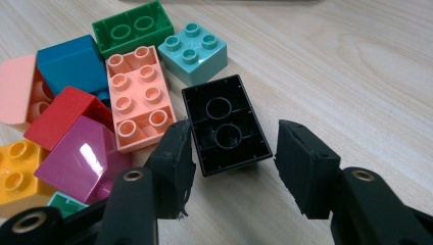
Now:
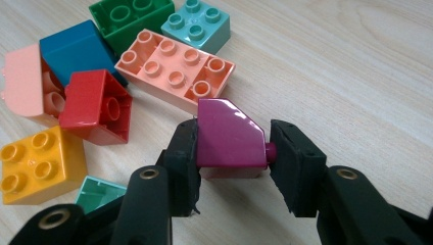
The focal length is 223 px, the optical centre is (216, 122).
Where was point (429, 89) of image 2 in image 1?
[430, 130]
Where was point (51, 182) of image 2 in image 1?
[20, 194]
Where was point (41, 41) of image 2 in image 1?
[39, 52]
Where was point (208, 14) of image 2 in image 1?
[205, 41]
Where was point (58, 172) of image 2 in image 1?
[29, 184]
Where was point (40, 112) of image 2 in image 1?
[22, 121]
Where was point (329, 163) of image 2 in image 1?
hidden
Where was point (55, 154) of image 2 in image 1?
[30, 166]
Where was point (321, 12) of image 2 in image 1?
[320, 44]
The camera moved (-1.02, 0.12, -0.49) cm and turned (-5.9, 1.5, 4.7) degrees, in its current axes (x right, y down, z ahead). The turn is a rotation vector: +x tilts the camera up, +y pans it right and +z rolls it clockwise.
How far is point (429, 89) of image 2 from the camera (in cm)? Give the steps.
In image 1: (430, 130)
Lens distortion: small
With the camera's turn undone = (430, 130) rotated by (5.9, -1.5, -4.7) degrees = (419, 90)
Shift in x = 419 - 429 = -10 px
Pixels from centre = 419 - 216 = 203 px
Depth = (focal length * move right - pixels from centre * move ahead) / shift = (223 * (-1.02) - 203 * (-0.49)) / (-10) = (-227.46 - (-99.47)) / (-10) = -127.99 / (-10) = 12.8 cm
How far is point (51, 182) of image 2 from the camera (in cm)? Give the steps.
In image 1: (20, 194)
Lens distortion: small
With the camera's turn undone = (20, 194) rotated by (5.9, -1.5, -4.7) degrees = (21, 186)
Shift in x = 21 - 51 = -30 px
Pixels from centre = 21 - 216 = -195 px
Depth = (focal length * move right - pixels from centre * move ahead) / shift = (223 * (-1.02) - (-195) * (-0.49)) / (-30) = (-227.46 - 95.55) / (-30) = -323.01 / (-30) = 10.8 cm
